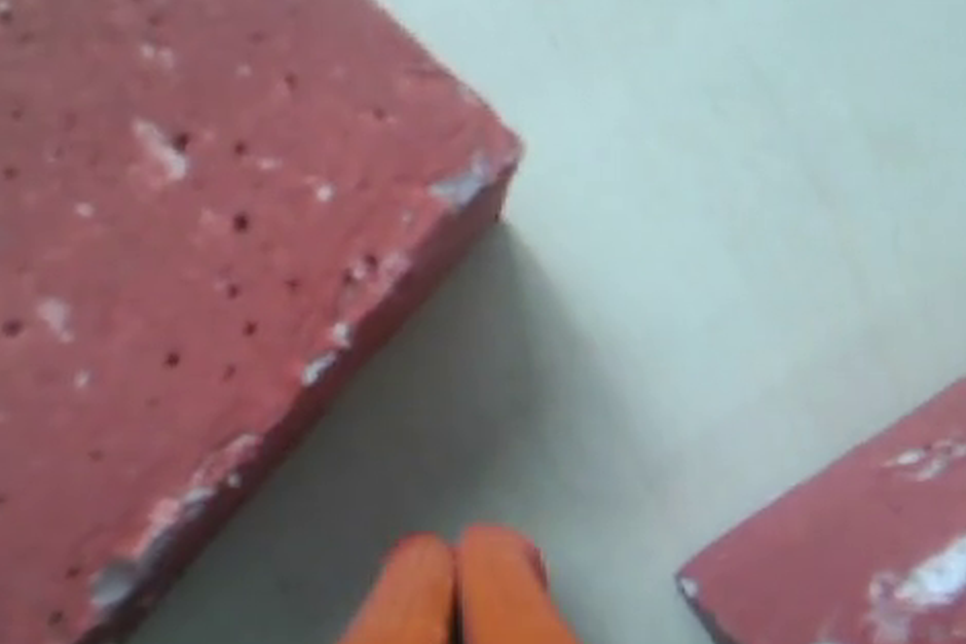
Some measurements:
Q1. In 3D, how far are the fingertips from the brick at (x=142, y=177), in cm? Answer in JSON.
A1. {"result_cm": 6.1}

